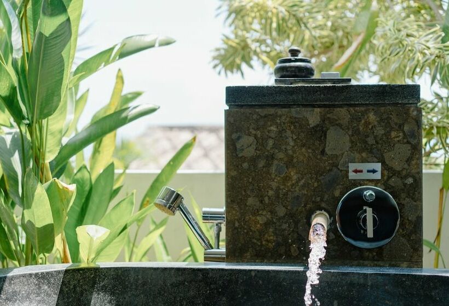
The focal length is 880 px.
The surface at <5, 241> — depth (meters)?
2.84 m
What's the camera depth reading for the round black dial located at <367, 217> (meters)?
2.37 m
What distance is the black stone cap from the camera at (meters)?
2.43 m
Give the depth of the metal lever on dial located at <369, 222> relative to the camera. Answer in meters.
2.36 m
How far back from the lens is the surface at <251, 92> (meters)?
2.44 m
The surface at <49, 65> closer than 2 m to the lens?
nope
